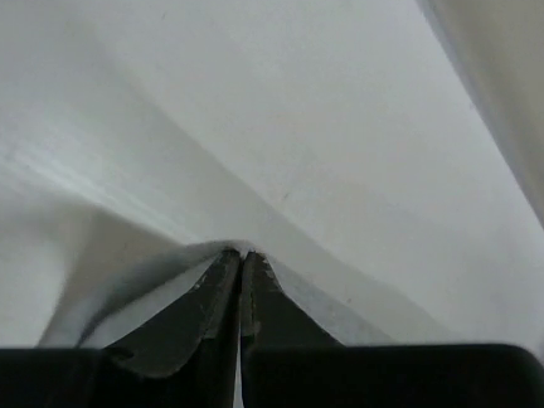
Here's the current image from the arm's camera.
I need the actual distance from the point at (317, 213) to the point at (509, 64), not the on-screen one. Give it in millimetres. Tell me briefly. Just about 232 mm.
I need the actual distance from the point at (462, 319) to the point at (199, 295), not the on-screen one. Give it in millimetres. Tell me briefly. Just about 382 mm.
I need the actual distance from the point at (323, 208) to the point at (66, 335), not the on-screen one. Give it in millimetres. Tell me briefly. Just about 157 mm.
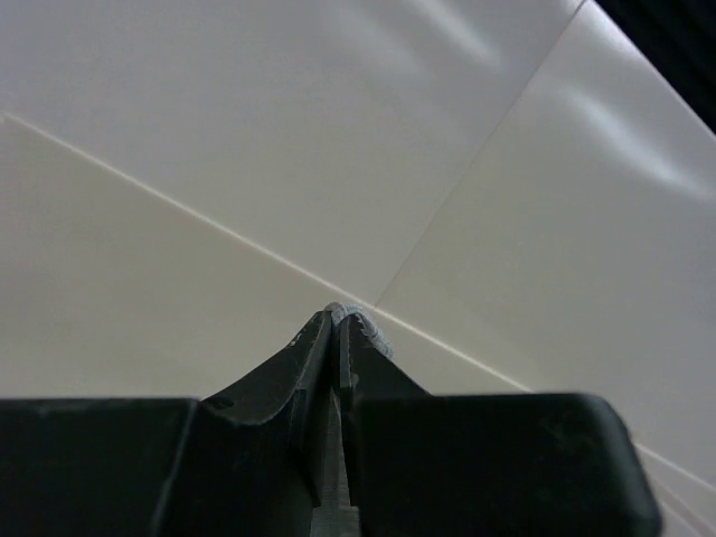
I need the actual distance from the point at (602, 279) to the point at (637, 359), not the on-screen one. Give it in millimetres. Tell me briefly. Just about 254 mm.
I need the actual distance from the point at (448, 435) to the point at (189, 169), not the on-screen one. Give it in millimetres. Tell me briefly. Just about 699 mm.
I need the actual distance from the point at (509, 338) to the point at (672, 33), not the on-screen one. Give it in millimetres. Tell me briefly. Just about 611 mm.
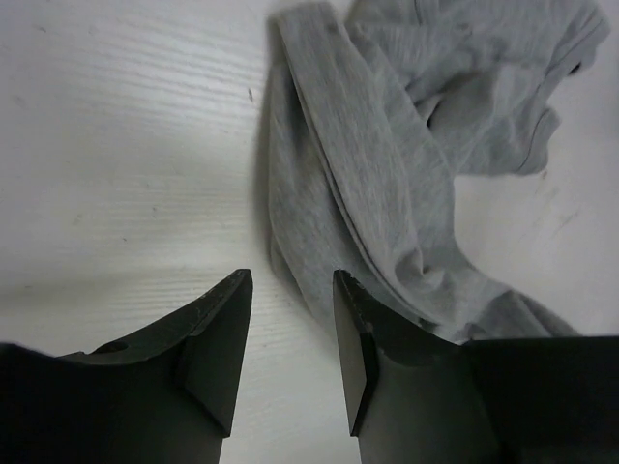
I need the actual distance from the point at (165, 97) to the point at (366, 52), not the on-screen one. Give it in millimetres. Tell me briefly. Just about 101 mm.
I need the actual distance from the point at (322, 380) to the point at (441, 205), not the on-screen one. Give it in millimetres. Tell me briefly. Just about 136 mm.
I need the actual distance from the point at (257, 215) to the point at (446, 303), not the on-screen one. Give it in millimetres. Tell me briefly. Just about 131 mm.
